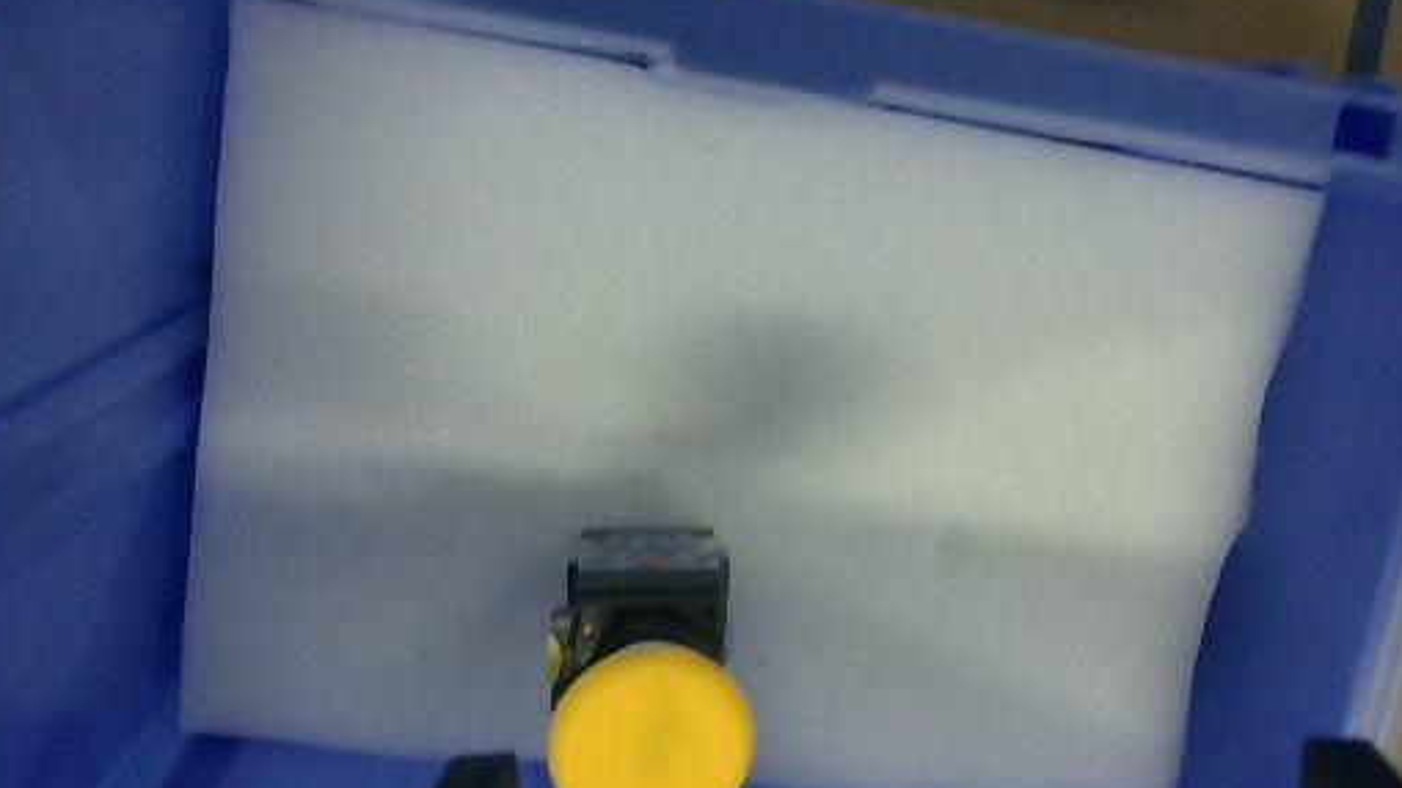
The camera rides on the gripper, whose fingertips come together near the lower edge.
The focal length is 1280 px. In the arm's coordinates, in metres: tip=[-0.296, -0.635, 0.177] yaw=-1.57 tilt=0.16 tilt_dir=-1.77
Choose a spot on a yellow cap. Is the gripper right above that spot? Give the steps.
Yellow cap: pixel (651, 728)
Going straight down, the gripper lands at: (759, 464)
Gap right in the picture ≈ -0.029 m
Gap up in the picture ≈ -0.030 m
Picture right, in the arm's axes = (cos(yaw), sin(yaw)) = (cos(-1.57), sin(-1.57)) = (0.001, -1.000)
Picture up, in the arm's axes = (-sin(yaw), cos(yaw)) = (1.000, 0.001)
Move = gap right * picture right + gap up * picture up = -0.029 * (0.001, -1.000) + (-0.030) * (1.000, 0.001) = (-0.030, 0.029) m
New position = tip + move = (-0.296, -0.635) + (-0.030, 0.029) = (-0.326, -0.606) m
Distance to move = sqrt((-0.030)^2 + 0.029^2) = 0.042 m
Lined up (within 0.02 m)? 0.042 >= 0.02, so no
